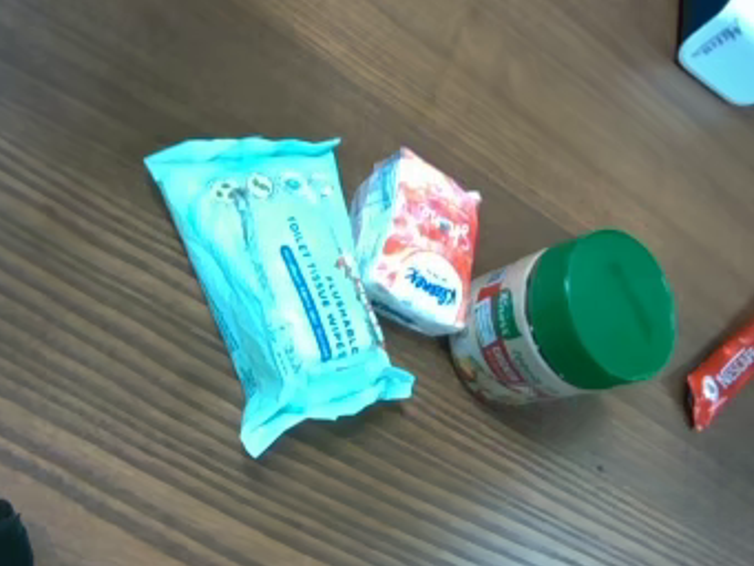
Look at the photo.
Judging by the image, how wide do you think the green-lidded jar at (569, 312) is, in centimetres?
6.1 cm.
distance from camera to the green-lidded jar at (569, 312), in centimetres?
28.3 cm.
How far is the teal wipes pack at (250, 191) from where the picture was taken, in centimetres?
28.4 cm.
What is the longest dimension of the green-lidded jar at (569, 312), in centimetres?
10.0 cm.
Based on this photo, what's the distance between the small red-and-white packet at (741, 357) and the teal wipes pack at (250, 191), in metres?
0.332 m.
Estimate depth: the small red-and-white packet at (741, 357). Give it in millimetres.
452 mm.
